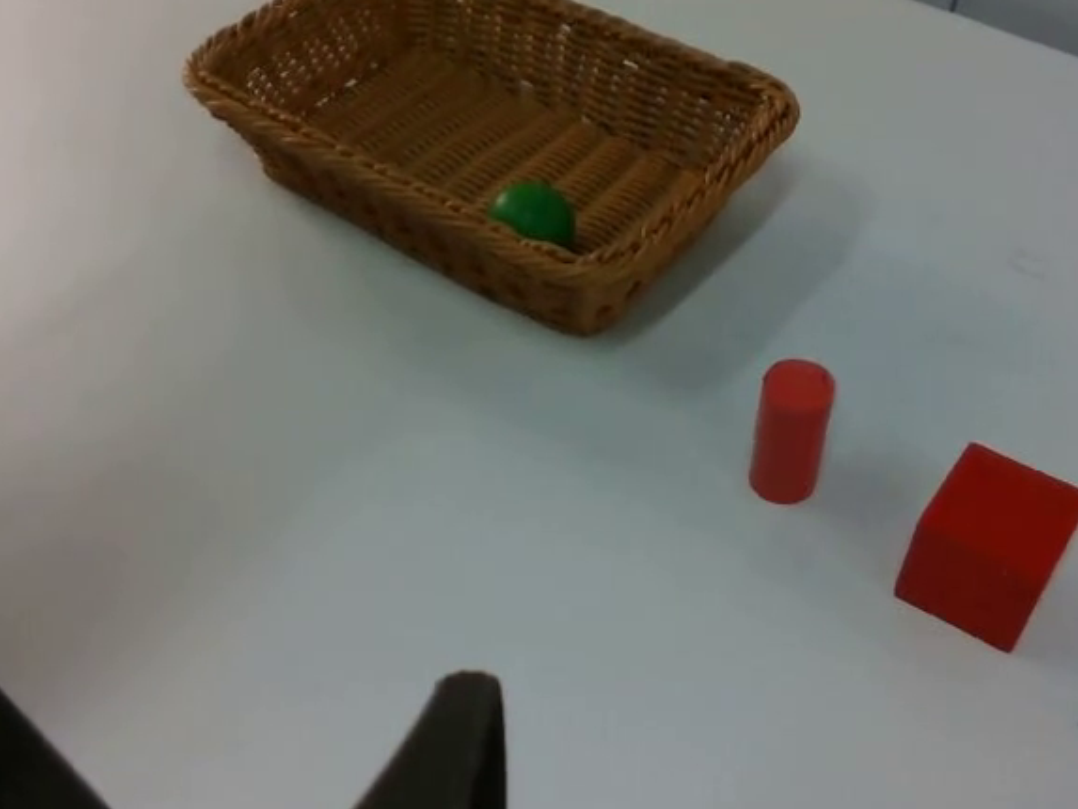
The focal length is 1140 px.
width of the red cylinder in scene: 1.1 inches
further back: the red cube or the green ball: The green ball
